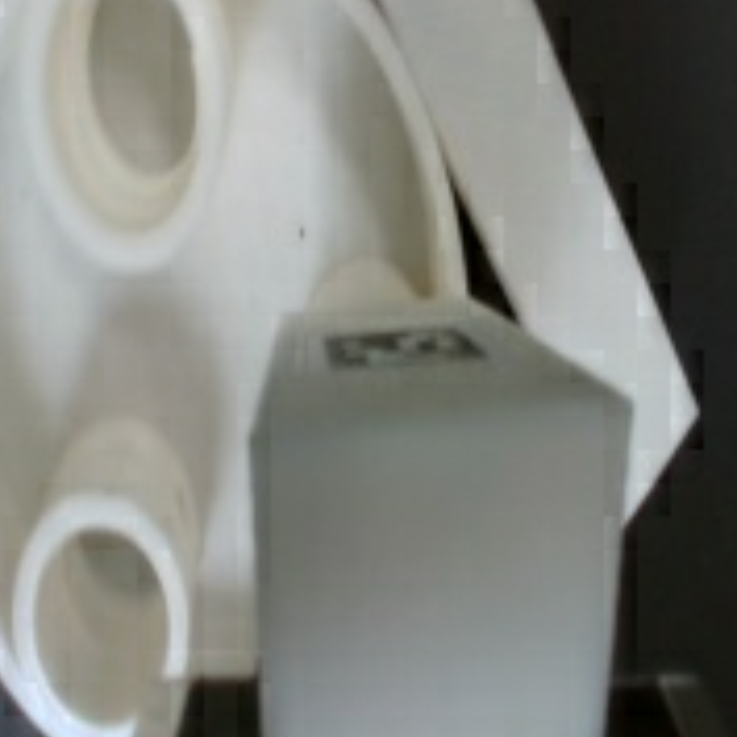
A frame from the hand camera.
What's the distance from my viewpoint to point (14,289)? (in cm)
I'd estimate 13.7 centimeters.
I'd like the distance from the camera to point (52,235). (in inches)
The camera is 5.3 inches from point (52,235).
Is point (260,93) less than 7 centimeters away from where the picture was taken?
no
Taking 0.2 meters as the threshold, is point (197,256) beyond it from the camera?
no
